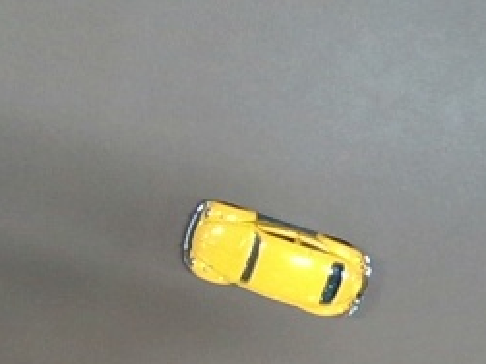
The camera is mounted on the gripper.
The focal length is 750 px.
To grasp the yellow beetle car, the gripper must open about 4.5cm.
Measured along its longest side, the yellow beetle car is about 11.0cm.
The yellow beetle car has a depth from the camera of 42.7cm.
